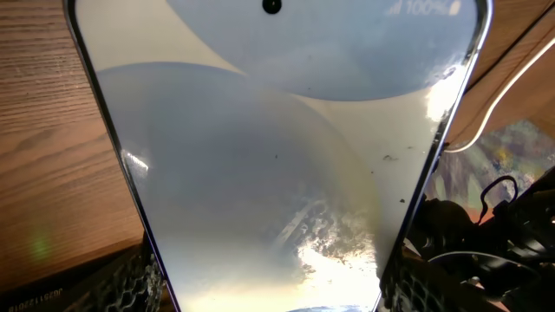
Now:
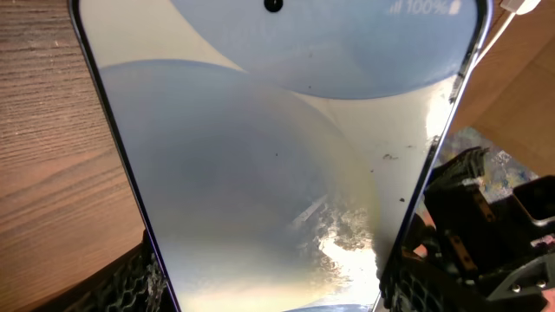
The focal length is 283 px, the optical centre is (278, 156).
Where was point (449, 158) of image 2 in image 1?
[497, 153]
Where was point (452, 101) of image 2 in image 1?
moved
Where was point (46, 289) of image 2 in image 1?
[94, 244]
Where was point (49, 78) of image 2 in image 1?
hidden
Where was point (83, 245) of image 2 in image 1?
[128, 206]
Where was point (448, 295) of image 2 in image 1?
on the gripper
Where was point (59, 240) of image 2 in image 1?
[107, 198]
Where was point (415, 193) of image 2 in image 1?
on the gripper
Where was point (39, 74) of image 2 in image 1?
hidden
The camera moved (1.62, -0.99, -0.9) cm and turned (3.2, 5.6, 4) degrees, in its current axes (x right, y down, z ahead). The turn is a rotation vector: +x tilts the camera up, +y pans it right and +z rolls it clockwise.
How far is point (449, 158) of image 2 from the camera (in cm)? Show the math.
Same point in image 1: (497, 153)
Lens distortion: small
With the camera's turn undone = (497, 153) rotated by (-3.2, -5.6, -4) degrees = (456, 155)
Shift in x = 456 - 449 = 7 px, too small to triangulate
Estimated depth ~ 92.0 cm
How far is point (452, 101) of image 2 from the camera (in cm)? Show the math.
Same point in image 1: it moved, so can't triangulate
Estimated depth ~ 5.7 cm
